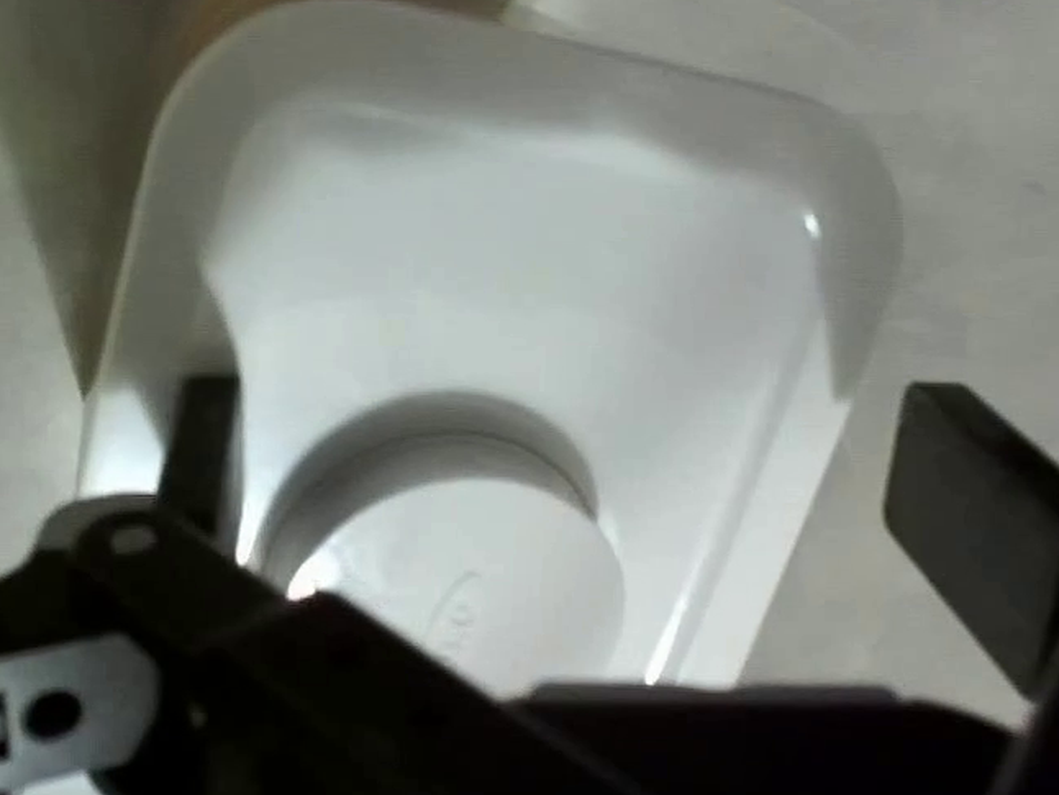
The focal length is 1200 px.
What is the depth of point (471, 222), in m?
0.154
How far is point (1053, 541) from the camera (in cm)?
12.7
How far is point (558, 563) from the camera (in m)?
0.168
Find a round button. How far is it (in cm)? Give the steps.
Pixel: (443, 531)
Endpoints: (319, 479), (619, 624)
Span in pixels = √((619 - 319)² + (624 - 479)²) = 333 px
Actual span ≈ 4.9 cm
Depth = focal length · actual span / span in pixels = 1200 · 4.9 / 333 = 17.7 cm
